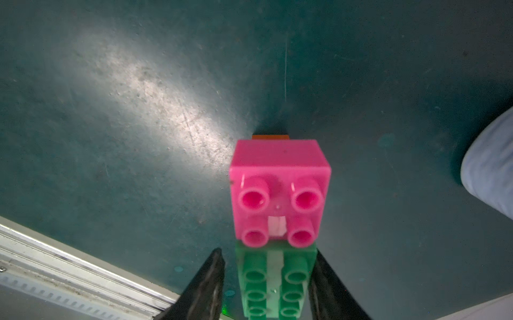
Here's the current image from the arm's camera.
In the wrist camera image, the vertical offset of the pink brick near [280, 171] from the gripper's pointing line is 5.7 centimeters up.
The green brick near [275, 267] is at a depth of 7.7 centimeters.
